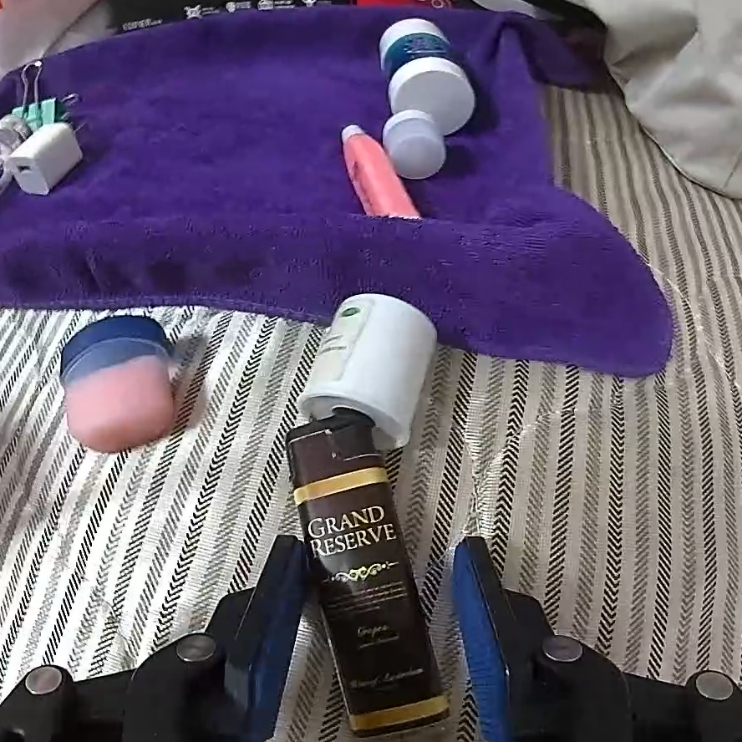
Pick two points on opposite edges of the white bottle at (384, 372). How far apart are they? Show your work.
Actual size ~ 2.9 cm
Edges: (319, 347), (423, 387)
Size in the image = sqrt((423 - 319)**2 + (387 - 347)**2) = 111 px
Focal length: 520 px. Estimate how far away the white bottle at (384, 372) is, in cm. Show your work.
Distance from the camera = focal length * actual size / size in the image = 520 * 2.9 / 111 = 13.6 cm
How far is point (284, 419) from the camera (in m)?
0.15
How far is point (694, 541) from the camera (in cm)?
12.6
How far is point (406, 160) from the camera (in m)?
0.18
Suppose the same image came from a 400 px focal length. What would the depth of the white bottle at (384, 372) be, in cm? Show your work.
Distance from the camera = focal length * actual size / size in the image = 400 * 2.9 / 111 = 10.5 cm
